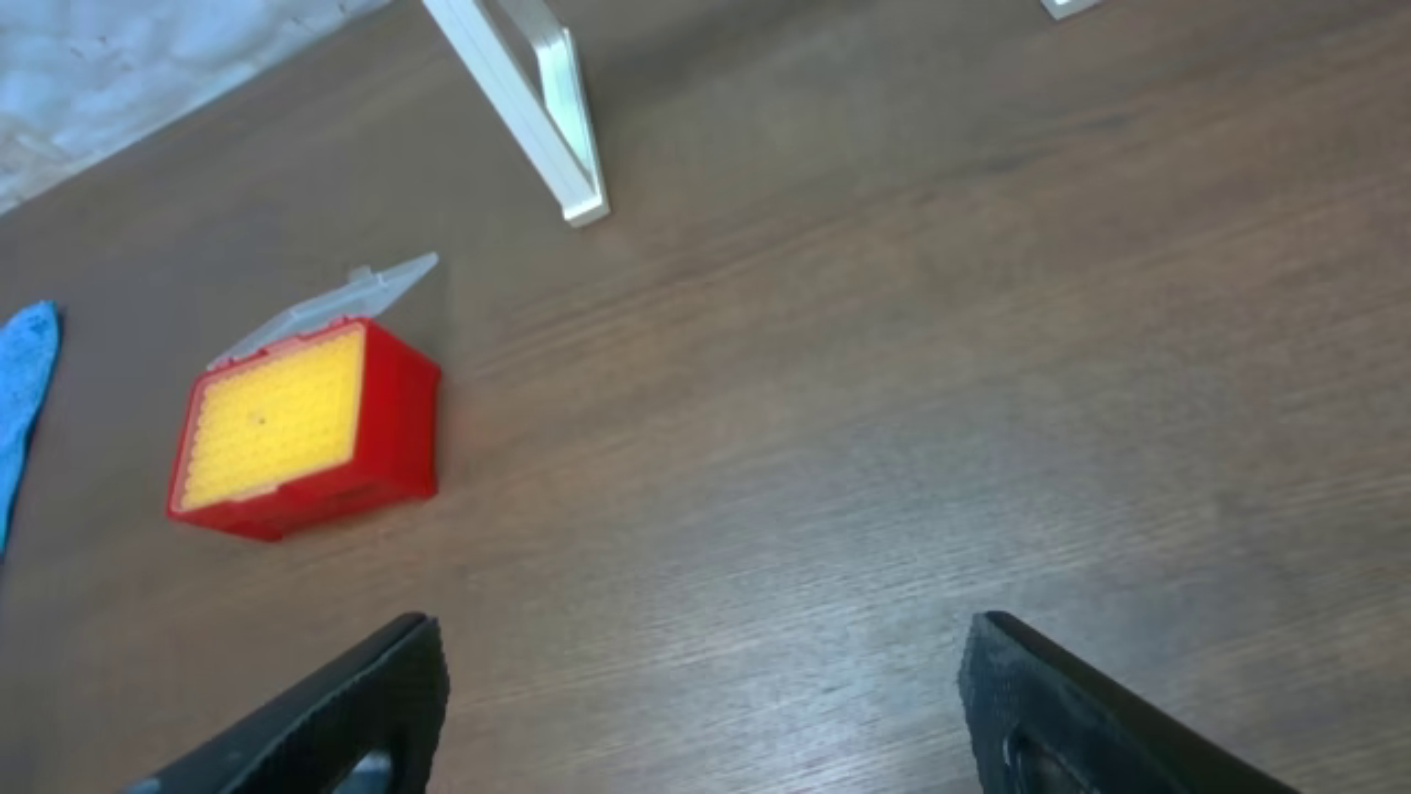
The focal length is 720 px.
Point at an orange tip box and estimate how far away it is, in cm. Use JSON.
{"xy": [311, 415], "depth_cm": 36.2}
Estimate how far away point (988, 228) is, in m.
0.335
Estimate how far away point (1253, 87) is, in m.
0.316
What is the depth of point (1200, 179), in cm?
30.8
